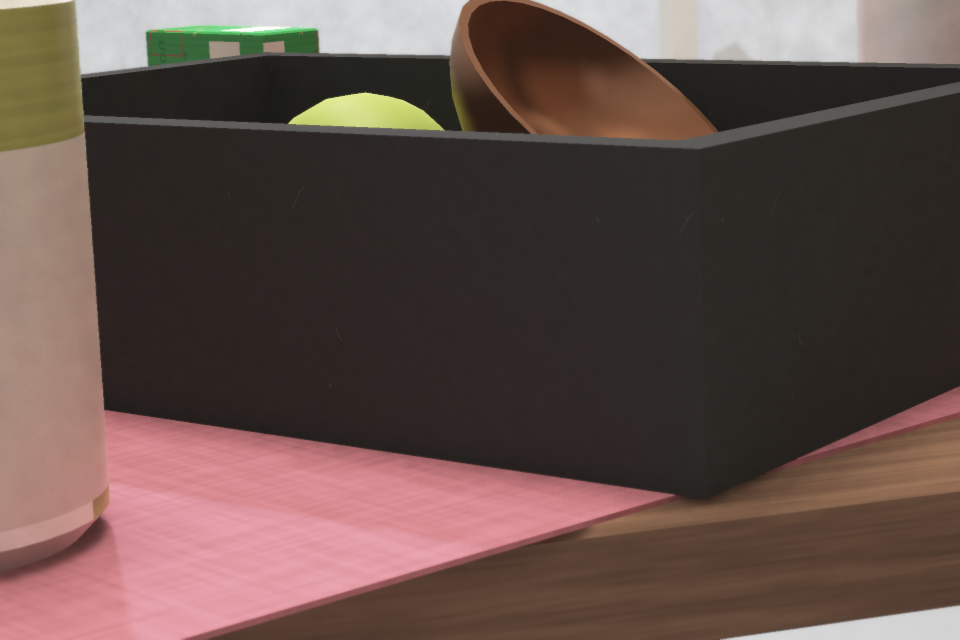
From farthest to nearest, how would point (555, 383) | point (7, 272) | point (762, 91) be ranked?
point (762, 91) → point (555, 383) → point (7, 272)

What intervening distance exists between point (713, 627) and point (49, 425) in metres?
0.146

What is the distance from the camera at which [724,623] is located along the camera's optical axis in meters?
0.491

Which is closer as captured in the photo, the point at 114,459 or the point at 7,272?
the point at 7,272

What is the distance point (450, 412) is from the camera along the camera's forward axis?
1.740 feet

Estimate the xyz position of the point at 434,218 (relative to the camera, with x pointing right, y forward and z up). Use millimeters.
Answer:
(-10, 523, 23)

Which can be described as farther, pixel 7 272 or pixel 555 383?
pixel 555 383

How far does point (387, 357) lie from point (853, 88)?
0.195 m

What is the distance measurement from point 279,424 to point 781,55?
3576mm

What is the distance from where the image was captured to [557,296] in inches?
19.94

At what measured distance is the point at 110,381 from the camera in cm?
59.7

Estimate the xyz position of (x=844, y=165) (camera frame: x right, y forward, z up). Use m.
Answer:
(0.084, 0.530, 0.035)

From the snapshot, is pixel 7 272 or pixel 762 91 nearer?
pixel 7 272

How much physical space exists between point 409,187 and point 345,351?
0.149 ft

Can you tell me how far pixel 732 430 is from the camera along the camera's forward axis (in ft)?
1.636

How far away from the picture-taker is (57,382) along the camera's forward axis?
0.458 metres

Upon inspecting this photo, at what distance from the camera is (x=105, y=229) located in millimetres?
588

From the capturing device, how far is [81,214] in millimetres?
466

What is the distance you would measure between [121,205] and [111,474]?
0.269ft

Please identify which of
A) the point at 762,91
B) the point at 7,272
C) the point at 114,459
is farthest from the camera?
the point at 762,91

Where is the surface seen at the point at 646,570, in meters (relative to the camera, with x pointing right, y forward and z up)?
(0.035, 0.484, -0.052)

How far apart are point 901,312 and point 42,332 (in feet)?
0.708

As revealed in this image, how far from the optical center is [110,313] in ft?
1.944
